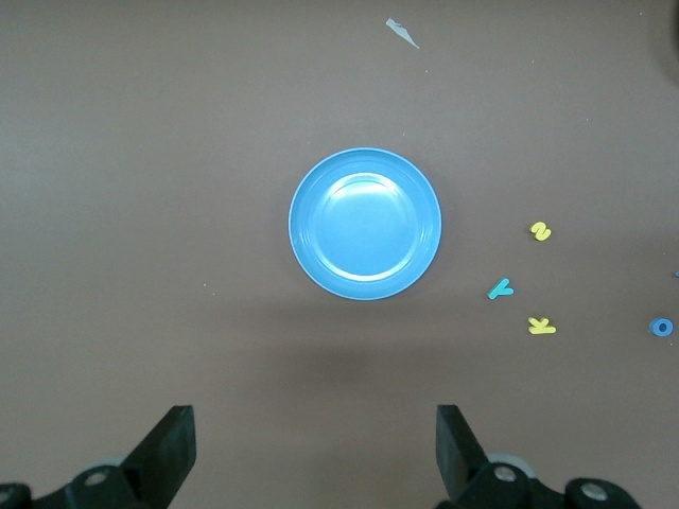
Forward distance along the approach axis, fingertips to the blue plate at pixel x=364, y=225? About 39.4 centimeters.
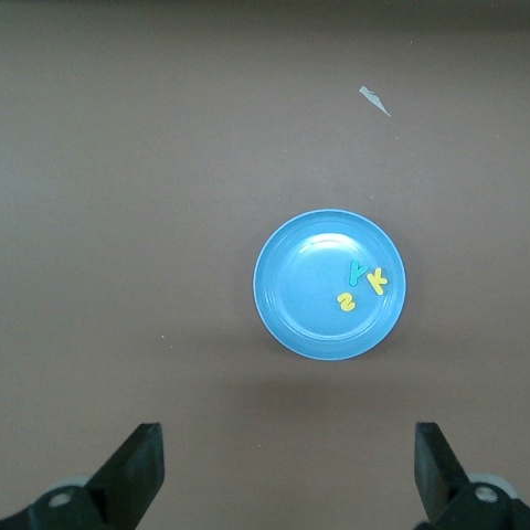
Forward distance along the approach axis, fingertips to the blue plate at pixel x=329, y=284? About 41.2 centimeters.
